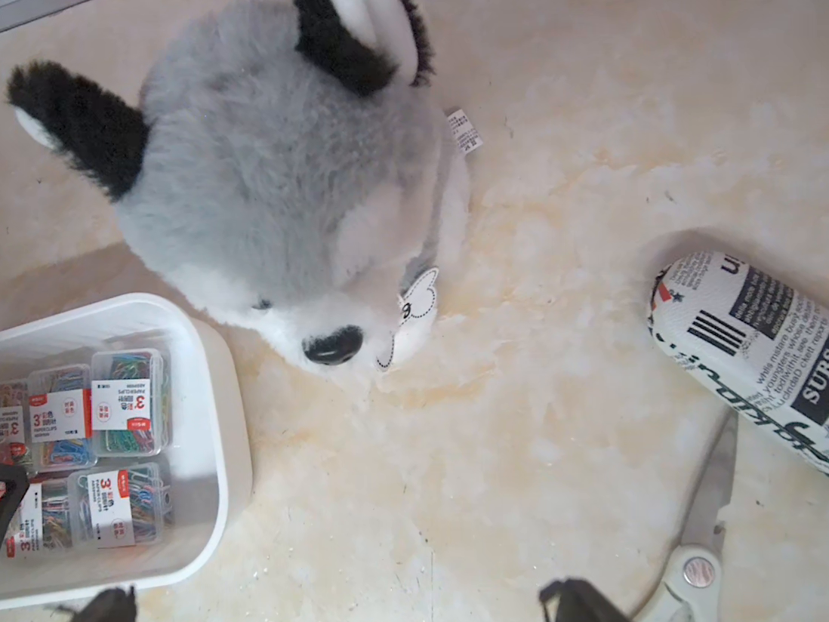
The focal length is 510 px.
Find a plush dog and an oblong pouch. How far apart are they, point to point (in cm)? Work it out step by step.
Plush dog: at (277, 167), depth ≈ 13.7 cm
Oblong pouch: at (808, 379), depth ≈ 25.3 cm
Gap across the image ≈ 25.8 cm
Depth gap = 25.3 − 13.7 = 11.6 cm
Distance = √(gap across the image² + depth gap²) = √(25.8² + 11.6²) = 28.3 cm
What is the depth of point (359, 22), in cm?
12.7
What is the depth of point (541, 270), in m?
0.321
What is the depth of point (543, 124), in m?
0.326
